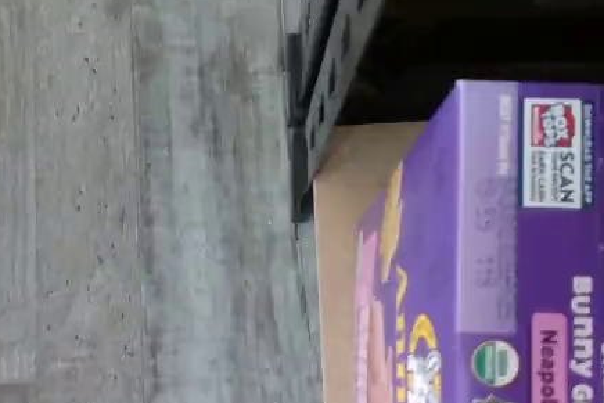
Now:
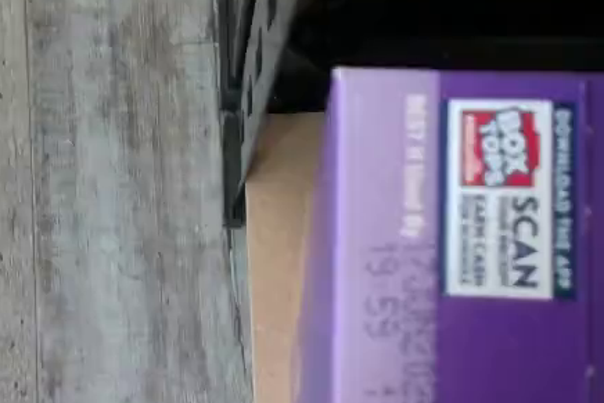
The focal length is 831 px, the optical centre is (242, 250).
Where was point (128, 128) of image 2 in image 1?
[213, 142]
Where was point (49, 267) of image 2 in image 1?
[150, 254]
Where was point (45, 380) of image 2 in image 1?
[148, 344]
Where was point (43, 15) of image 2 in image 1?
[146, 53]
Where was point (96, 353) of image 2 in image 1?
[189, 323]
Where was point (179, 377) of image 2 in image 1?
[256, 343]
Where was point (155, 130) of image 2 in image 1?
[236, 144]
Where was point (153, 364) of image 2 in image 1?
[234, 333]
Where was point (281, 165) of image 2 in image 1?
[342, 166]
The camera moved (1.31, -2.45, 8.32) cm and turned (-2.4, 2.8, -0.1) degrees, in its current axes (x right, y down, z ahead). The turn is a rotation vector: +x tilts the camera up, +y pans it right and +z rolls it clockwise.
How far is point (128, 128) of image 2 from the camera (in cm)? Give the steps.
Same point in image 1: (213, 142)
Lens distortion: small
Corrected for the turn = (213, 142) rotated by (2.4, -2.8, 0.1) degrees = (172, 106)
Shift in x = 172 - 128 = 44 px
Pixels from centre = 172 - 242 = -70 px
Depth = (focal length * move right - pixels from centre * move ahead) / shift = (831 * 1.31 - (-70) * 8.32) / 44 = (1088.61 - (-582.4)) / 44 = 1671.01 / 44 = 38.0 cm
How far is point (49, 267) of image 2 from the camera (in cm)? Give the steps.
Same point in image 1: (150, 254)
Lens distortion: small
Corrected for the turn = (150, 254) rotated by (2.4, -2.8, 0.1) degrees = (109, 219)
Shift in x = 109 - 49 = 60 px
Pixels from centre = 109 - 242 = -133 px
Depth = (focal length * move right - pixels from centre * move ahead) / shift = (831 * 1.31 - (-133) * 8.32) / 60 = (1088.61 - (-1106.56)) / 60 = 2195.17 / 60 = 36.6 cm
